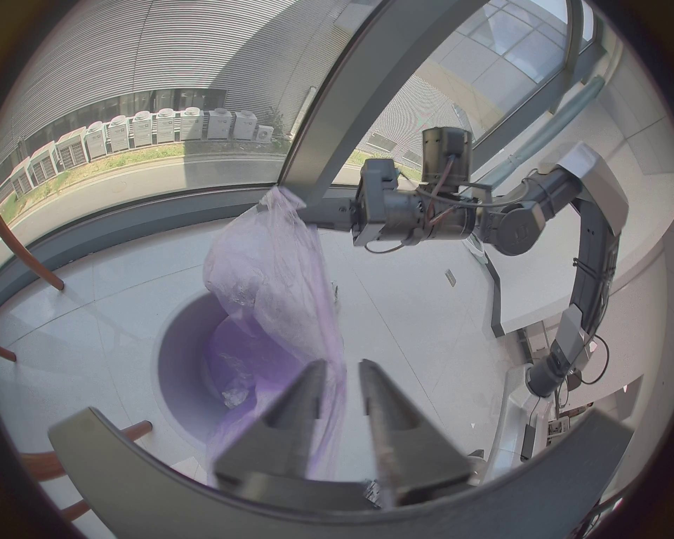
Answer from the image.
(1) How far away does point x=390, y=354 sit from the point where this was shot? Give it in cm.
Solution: 60.3
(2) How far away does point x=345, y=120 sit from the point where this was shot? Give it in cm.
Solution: 35.7
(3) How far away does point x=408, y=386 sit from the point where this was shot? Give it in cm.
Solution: 57.8
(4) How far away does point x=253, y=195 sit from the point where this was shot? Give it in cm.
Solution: 53.8
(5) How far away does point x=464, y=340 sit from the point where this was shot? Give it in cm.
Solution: 93.2
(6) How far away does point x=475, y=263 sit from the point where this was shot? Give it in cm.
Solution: 179.9
